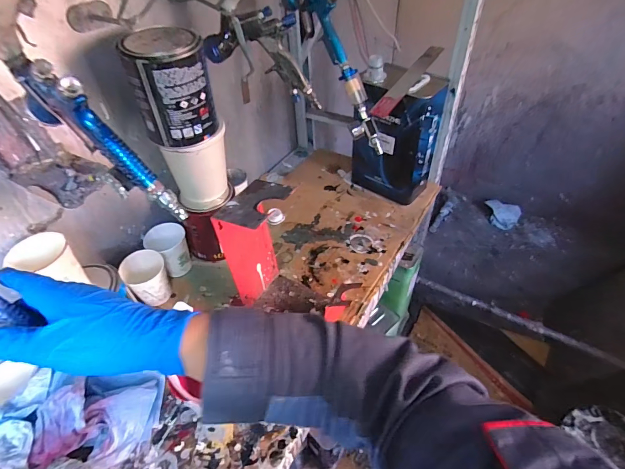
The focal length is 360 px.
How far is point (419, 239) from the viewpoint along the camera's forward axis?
1028 mm

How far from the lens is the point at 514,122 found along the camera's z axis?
139.4 cm

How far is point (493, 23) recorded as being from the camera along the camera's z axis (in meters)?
1.227

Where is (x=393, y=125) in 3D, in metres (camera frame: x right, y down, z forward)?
(0.163, -0.219, 0.732)

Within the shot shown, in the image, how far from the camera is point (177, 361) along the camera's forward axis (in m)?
0.280

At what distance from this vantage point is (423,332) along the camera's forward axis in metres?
1.568

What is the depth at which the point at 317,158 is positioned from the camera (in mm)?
980

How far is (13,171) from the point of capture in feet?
1.476

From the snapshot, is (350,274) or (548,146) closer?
(350,274)

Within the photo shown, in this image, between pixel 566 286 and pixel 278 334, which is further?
pixel 566 286

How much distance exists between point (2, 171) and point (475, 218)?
1.545m

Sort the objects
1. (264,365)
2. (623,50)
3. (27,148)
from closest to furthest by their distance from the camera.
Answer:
(264,365) → (27,148) → (623,50)

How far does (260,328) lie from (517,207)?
153.0cm

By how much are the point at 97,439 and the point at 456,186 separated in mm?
1604

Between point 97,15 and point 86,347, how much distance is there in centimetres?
43.8

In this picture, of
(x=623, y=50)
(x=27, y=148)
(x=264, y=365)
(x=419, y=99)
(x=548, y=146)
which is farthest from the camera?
(x=548, y=146)

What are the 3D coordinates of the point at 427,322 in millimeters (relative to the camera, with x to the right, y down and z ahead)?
(498, 381, 1575)

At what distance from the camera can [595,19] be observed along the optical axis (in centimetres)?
110.8

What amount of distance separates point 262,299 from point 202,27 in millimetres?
469

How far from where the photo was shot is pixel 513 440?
0.216 m

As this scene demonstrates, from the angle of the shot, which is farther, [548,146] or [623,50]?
[548,146]

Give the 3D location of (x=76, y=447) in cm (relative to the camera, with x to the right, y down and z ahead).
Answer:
(-29.6, 26.7, 45.7)

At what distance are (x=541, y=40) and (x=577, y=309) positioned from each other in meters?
1.050
